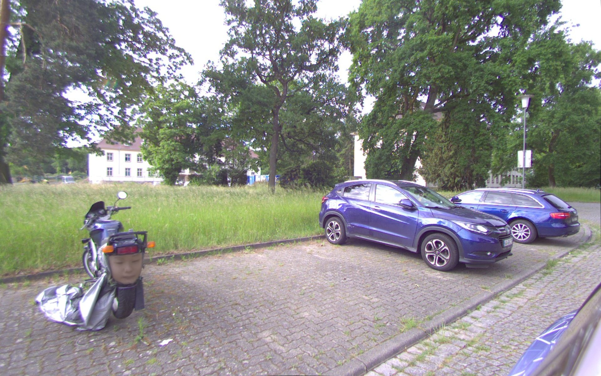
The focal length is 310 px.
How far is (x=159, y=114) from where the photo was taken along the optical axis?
49.0 metres

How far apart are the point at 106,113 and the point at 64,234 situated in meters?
22.7

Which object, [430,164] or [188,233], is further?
[430,164]

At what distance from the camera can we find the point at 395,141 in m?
25.0

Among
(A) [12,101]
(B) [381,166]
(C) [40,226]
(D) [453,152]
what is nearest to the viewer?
(C) [40,226]

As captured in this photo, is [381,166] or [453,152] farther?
[453,152]

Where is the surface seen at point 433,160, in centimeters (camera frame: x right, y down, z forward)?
(1956, -324, 4442)

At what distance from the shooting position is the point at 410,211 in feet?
20.1

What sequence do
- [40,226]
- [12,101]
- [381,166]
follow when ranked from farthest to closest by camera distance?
[381,166] → [12,101] → [40,226]

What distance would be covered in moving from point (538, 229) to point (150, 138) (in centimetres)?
4882

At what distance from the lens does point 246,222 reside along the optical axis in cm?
777

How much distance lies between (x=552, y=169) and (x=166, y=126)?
6025 centimetres

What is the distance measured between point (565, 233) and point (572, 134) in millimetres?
48464

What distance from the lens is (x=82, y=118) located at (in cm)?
2341

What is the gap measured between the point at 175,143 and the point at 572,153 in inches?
2262

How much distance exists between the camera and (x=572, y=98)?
149 feet

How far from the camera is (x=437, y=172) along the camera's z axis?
43593mm

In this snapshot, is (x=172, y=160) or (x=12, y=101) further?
(x=172, y=160)

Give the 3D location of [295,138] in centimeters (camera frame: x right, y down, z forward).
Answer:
(-13, -392, 2753)

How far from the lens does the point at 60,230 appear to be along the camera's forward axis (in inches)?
222

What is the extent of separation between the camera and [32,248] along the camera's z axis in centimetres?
501

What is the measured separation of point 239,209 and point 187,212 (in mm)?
1657

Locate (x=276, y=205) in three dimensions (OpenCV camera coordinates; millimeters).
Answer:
(-625, 619, 9572)
